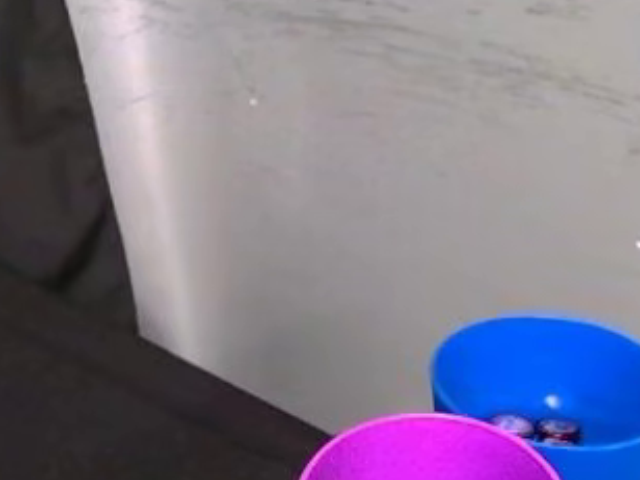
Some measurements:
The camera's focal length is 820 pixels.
Checking the surface at 636,223 against the surface at 256,352, the farther from the camera turns out to be the surface at 256,352.
Checking the surface at 129,375 against the surface at 356,131, the farther from the camera turns out to be the surface at 356,131.
Checking the surface at 616,362 against the surface at 150,427, the farther from the camera turns out to be the surface at 150,427.
Measured from the camera, the surface at 458,362 is 223 mm away.
